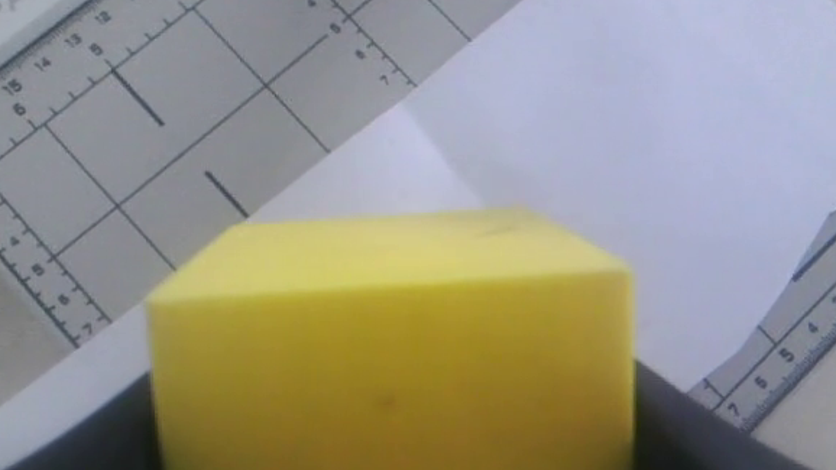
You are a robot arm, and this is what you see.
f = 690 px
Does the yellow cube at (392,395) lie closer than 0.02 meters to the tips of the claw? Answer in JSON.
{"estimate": false}
